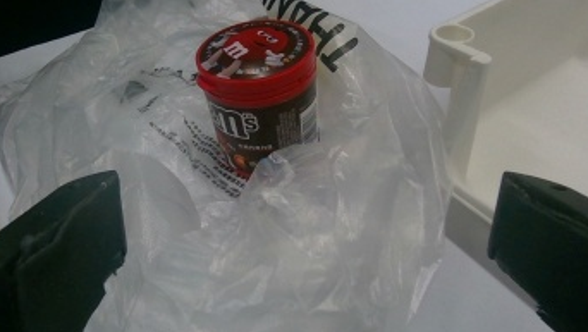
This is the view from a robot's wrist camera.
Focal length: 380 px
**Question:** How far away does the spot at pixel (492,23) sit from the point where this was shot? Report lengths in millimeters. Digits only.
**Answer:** 198

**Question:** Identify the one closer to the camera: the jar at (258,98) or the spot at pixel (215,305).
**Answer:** spot at pixel (215,305)

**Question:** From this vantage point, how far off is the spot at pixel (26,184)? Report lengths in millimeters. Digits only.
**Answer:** 194

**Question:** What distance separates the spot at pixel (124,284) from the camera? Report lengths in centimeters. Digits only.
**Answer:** 14.8

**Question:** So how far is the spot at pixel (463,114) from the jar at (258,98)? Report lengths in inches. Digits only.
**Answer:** 3.7

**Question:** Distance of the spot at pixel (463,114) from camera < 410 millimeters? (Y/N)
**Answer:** Y.

